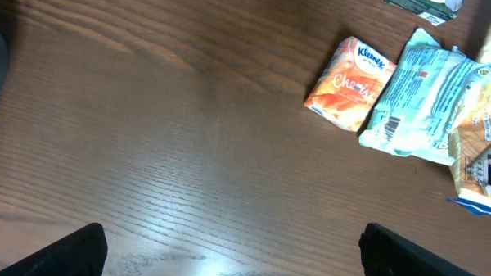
Q: I need to know whether the orange Kleenex pack seen at (358, 71) is less than 300mm from the hand's fingertips. Return JSON.
A: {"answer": true}
Q: Please say distance from gripper finger tip until the green box seen at (437, 9). (Unit: mm) Return JSON.
A: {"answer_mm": 296}
Q: For alignment with the green packet seen at (437, 79), would you move the gripper left or right? Return JSON.
A: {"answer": "right"}
Q: From the wrist camera's point of view, how high or low is the green packet seen at (437, 79) relative to the gripper's aim? (Unit: mm) Return JSON. Positive means down.
A: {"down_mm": -20}
Q: Report the distance the green packet seen at (437, 79) lies ahead of the fingertips along the gripper's heading. (Unit: mm) Return JSON.
A: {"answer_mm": 172}
